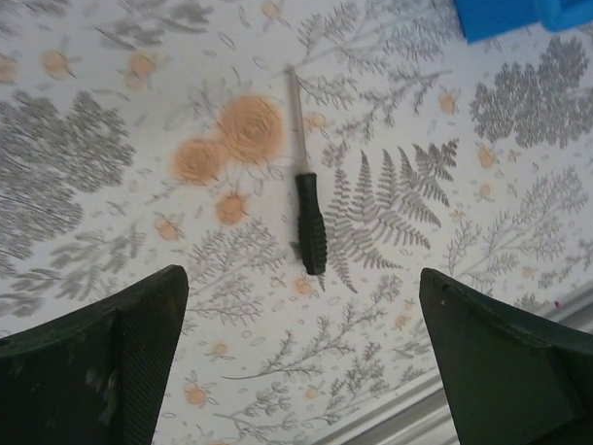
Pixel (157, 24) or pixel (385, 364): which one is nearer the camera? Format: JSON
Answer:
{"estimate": "pixel (157, 24)"}
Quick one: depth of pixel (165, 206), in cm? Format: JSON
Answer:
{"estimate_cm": 25.6}
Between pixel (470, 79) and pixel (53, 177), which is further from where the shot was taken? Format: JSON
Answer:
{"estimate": "pixel (470, 79)"}
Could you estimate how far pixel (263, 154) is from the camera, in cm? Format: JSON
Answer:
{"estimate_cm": 26.6}
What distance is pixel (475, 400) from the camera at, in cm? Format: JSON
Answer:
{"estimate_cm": 10.0}
